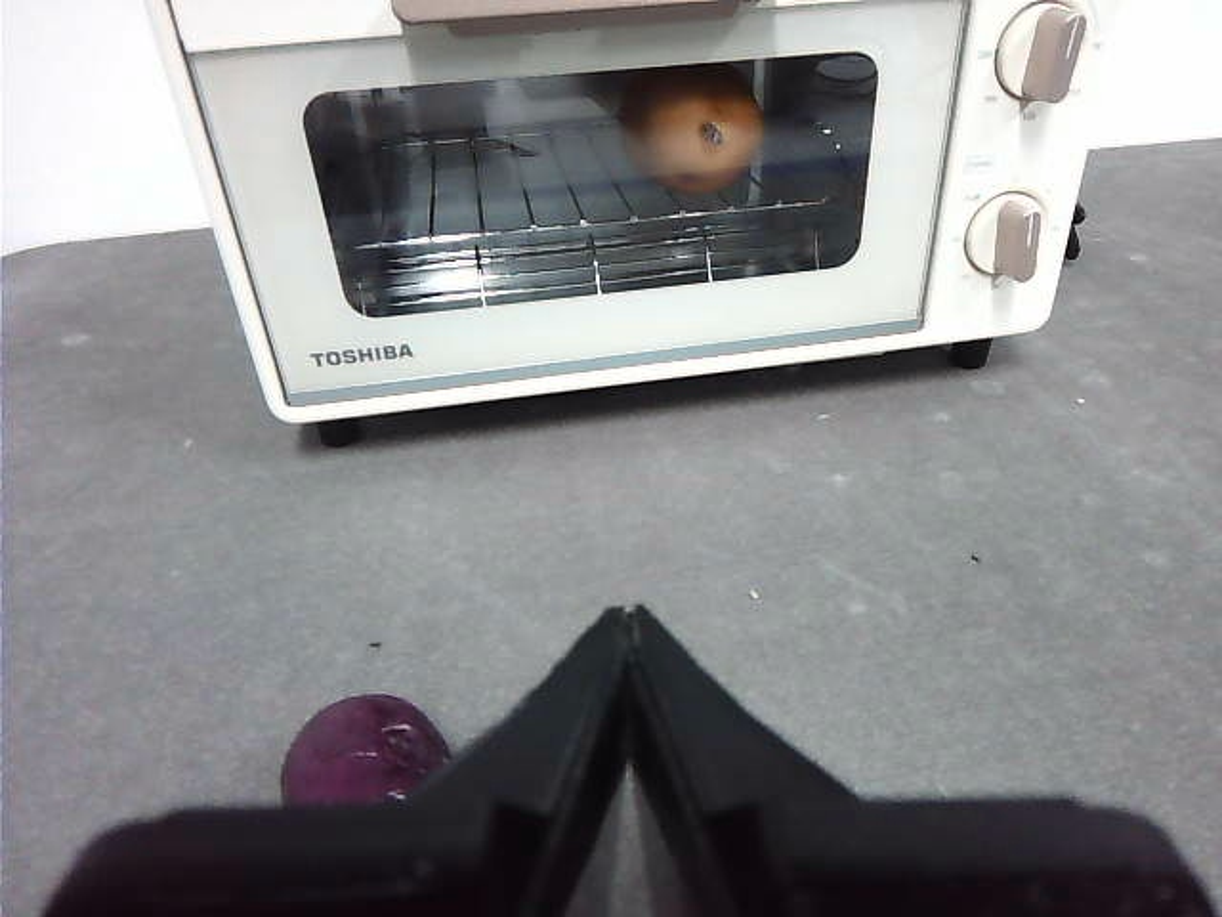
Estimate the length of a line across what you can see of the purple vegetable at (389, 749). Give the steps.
Real span ≈ 3.9 cm
Edges: (289, 749), (447, 749)
Span in the image = 447 - 289 = 158 px
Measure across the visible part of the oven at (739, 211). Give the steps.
Real span ≈ 35.6 cm
Edges: (212, 211), (1072, 211)
Span in the image = 1072 - 212 = 860 px
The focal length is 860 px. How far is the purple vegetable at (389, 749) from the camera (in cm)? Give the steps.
Distance from the camera = focal length · real span / span in the image = 860 · 3.9 / 158 = 21.2 cm
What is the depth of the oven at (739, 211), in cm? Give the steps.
Distance from the camera = focal length · real span / span in the image = 860 · 35.6 / 860 = 35.6 cm
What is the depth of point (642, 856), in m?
0.227
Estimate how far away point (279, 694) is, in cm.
28.3
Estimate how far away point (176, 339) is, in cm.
53.3
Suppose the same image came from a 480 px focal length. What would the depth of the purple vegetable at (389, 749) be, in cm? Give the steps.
Distance from the camera = focal length · real span / span in the image = 480 · 3.9 / 158 = 11.8 cm
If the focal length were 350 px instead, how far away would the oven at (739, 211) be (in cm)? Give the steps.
Distance from the camera = focal length · real span / span in the image = 350 · 35.6 / 860 = 14.5 cm
